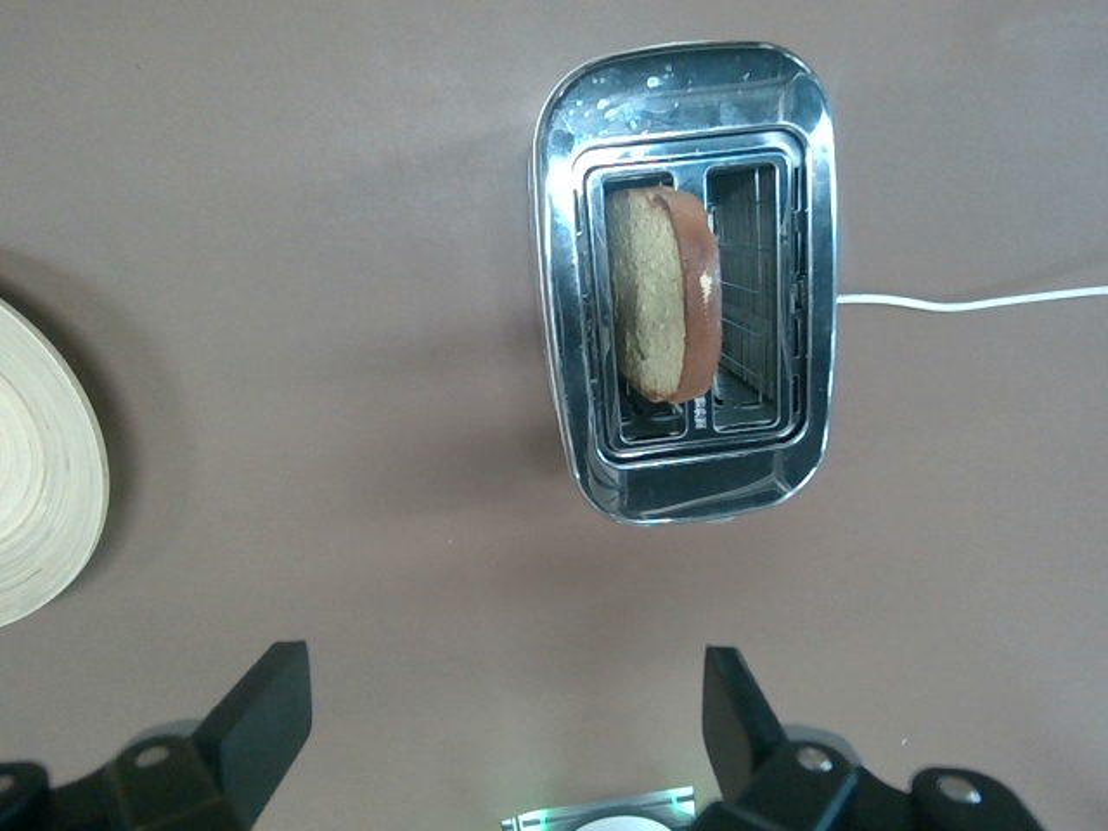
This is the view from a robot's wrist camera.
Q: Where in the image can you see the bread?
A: [658, 295]
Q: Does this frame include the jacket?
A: no
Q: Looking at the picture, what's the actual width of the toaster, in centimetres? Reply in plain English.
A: Somewhere near 15.5 cm.
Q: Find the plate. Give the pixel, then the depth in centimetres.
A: [35, 470], 52.1 cm
